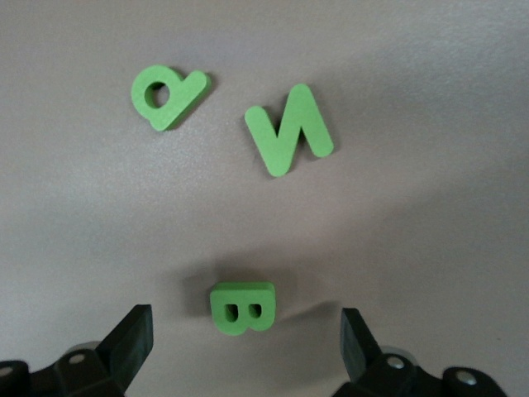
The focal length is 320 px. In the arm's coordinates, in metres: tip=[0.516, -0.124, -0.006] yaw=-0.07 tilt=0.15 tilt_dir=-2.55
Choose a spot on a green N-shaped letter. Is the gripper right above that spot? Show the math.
Green N-shaped letter: at (302, 116)
Spot straight below the gripper: (247, 323)
Offset right in the picture ≈ 0.028 m
Offset up in the picture ≈ 0.101 m
Picture right, in the arm's axes = (cos(yaw), sin(yaw)) = (cos(-0.07), sin(-0.07)) = (0.998, -0.070)
Picture up, in the arm's axes = (-sin(yaw), cos(yaw)) = (0.070, 0.998)
Move = offset right × picture right + offset up × picture up = 0.028 × (0.998, -0.070) + 0.101 × (0.070, 0.998) = (0.035, 0.099) m
Target = tip + move = (0.516, -0.124) + (0.035, 0.099) = (0.551, -0.025) m
Distance to move = √(0.035² + 0.099²) = 0.105 m
Lined up (within 0.02 m)? 0.105 ≥ 0.02, so no
